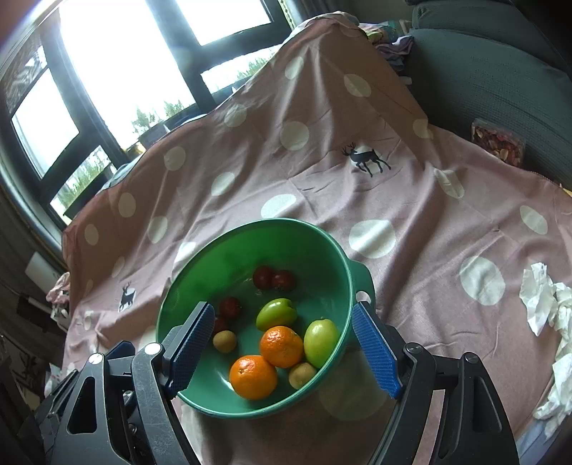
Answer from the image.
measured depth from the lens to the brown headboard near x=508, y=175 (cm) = Can't see any brown headboard.
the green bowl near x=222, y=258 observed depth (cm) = 26.8
